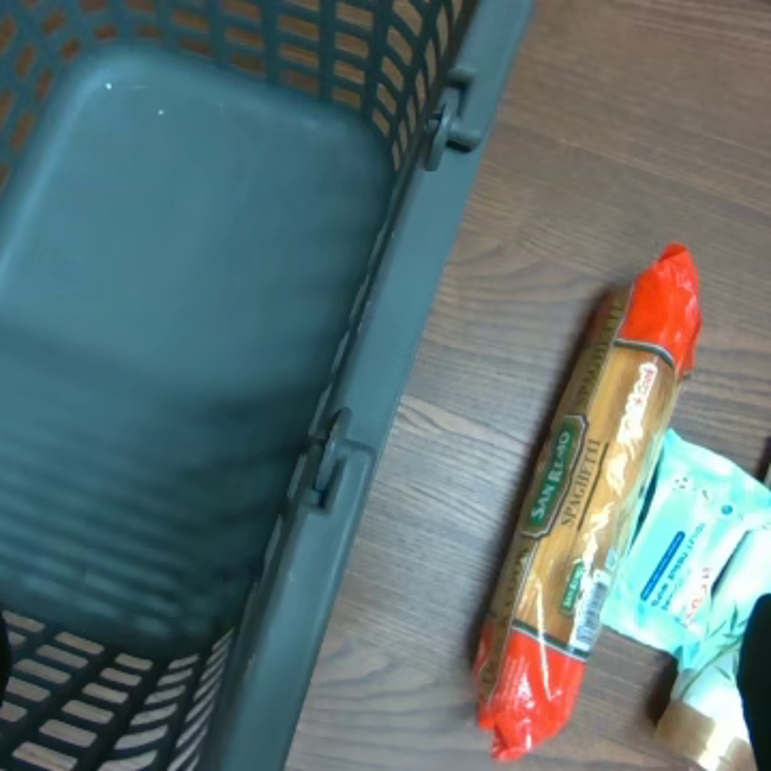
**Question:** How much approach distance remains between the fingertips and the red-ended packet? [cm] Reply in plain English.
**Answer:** The gripper's remaining advance to be level with the red-ended packet is 28.0 cm.

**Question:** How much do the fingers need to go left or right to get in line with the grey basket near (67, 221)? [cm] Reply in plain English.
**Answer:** The lateral shift required before the jaws line up with the grey basket is 18.9 cm to the left.

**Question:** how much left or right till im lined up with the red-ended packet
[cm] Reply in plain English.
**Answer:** Compared with the fingertips, the red-ended packet sits off to the side by 14.0 cm to the right.

